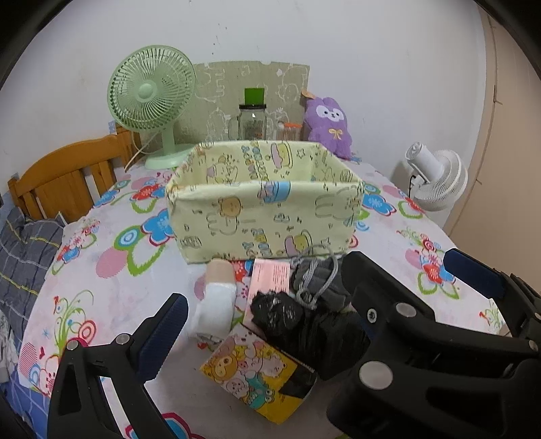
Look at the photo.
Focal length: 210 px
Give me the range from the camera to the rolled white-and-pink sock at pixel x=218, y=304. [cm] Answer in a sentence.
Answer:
It's about 17.4 cm away.
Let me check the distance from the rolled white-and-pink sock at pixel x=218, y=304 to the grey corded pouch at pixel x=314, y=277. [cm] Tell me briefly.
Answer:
Estimated: 8.9 cm.
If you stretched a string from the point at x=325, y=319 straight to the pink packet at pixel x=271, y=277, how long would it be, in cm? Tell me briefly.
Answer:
Around 8.2 cm, point to point.
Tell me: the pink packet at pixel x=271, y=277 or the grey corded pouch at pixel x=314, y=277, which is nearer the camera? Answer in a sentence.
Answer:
The grey corded pouch is closest.
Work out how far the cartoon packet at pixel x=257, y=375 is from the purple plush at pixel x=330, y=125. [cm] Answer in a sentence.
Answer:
It comes to 59.8 cm.
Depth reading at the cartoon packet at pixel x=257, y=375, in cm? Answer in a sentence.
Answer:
It's about 11.7 cm away.
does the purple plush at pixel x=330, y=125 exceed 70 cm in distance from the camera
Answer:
No
